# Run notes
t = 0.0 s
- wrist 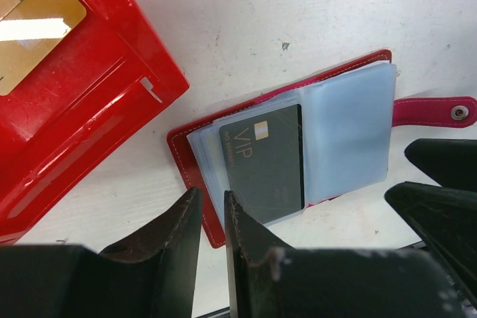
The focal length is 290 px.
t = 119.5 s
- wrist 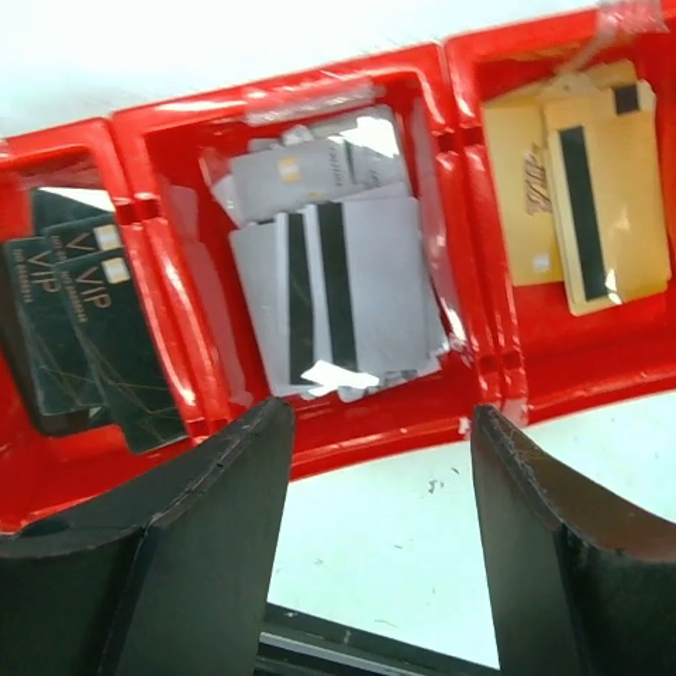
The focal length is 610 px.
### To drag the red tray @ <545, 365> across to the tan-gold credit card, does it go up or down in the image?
Up

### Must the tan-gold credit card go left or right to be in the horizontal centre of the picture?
Left

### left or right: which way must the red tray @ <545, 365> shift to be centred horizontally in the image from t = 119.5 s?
Left

